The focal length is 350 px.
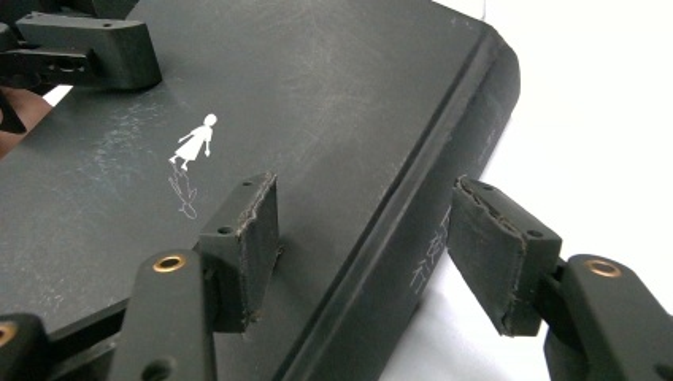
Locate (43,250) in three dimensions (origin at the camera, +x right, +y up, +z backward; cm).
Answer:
(-12.3, -2.5, -14.4)

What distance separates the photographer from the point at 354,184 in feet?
0.358

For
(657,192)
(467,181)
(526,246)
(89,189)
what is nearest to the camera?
(526,246)

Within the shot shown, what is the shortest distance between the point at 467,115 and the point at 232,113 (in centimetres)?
9.8

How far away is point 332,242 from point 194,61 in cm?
12.7

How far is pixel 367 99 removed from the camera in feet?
0.429

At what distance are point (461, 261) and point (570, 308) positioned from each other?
0.112 feet

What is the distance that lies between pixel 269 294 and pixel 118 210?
3.55 inches

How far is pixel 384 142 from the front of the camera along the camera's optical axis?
11.7 cm

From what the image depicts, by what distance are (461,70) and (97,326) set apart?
13.2 centimetres

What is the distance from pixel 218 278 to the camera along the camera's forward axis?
7.1 cm

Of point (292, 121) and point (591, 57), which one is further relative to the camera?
point (591, 57)

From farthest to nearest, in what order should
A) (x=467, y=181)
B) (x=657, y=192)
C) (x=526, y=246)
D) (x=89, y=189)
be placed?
(x=89, y=189) → (x=657, y=192) → (x=467, y=181) → (x=526, y=246)

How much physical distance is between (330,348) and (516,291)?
0.048 meters

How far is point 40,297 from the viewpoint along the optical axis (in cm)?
12.3

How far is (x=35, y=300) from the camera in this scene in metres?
0.123

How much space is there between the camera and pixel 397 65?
136 millimetres

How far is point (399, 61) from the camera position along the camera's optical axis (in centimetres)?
13.8

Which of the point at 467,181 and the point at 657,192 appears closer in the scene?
the point at 467,181

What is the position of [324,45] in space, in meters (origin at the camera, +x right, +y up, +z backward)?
(-0.005, 0.067, -0.158)

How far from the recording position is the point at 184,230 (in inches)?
4.78

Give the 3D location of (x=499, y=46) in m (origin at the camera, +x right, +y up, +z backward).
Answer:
(0.065, 0.057, -0.136)
